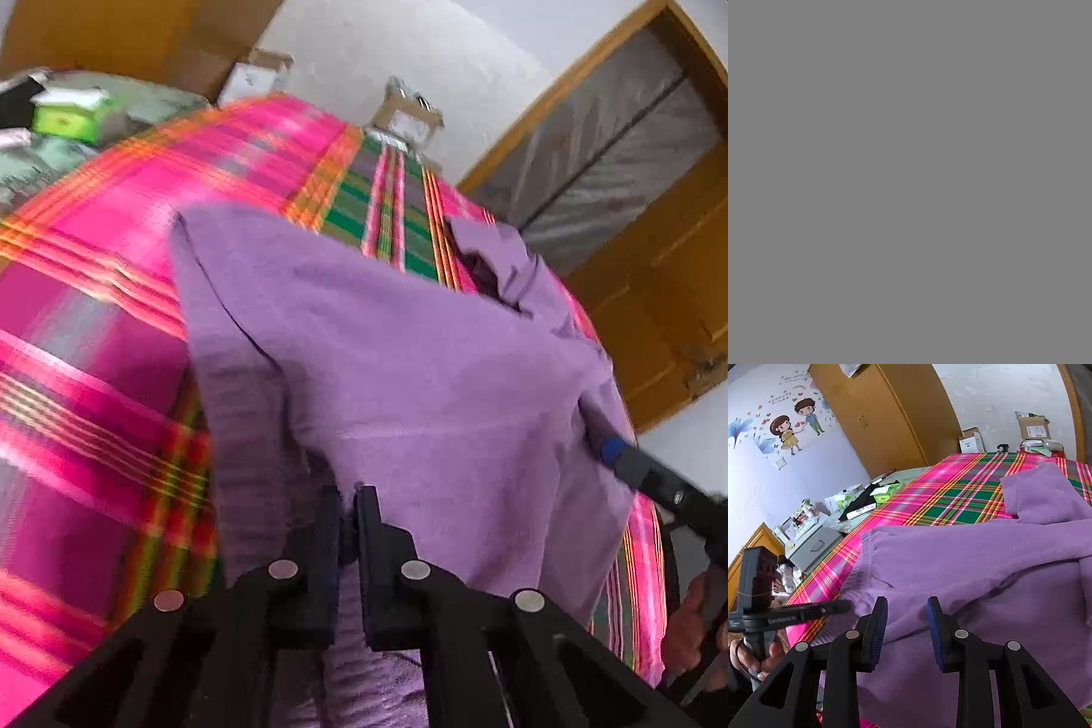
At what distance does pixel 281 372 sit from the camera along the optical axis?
0.154 metres

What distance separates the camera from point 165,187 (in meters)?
0.201

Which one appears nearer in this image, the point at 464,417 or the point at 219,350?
the point at 219,350

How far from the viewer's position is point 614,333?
1.256 metres

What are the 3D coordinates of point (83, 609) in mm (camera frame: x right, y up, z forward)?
(-88, -74, 70)

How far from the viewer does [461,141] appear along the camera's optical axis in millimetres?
1169

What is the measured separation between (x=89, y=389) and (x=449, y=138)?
1.424m

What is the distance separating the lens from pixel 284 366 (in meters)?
0.156

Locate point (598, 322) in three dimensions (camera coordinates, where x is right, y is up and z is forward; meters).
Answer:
(1.021, 0.205, 1.374)

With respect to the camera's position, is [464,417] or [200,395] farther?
[464,417]

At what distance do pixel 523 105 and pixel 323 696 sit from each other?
5.055ft

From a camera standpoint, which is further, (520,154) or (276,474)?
(520,154)

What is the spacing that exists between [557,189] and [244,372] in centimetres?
182.4

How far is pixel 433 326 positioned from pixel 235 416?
14.0 cm

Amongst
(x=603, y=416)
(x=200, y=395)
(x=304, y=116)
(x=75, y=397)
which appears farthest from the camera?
(x=304, y=116)

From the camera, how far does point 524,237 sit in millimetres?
1654

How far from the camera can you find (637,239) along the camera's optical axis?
132.8 cm

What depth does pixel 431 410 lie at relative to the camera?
0.611 feet

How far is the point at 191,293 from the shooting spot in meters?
0.162

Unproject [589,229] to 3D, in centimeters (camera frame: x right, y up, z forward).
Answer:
(114.2, 71.0, 153.2)

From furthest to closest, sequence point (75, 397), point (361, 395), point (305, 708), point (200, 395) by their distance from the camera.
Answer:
point (361, 395)
point (200, 395)
point (75, 397)
point (305, 708)

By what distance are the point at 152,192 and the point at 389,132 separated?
1.131 m

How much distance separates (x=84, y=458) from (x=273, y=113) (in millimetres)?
472
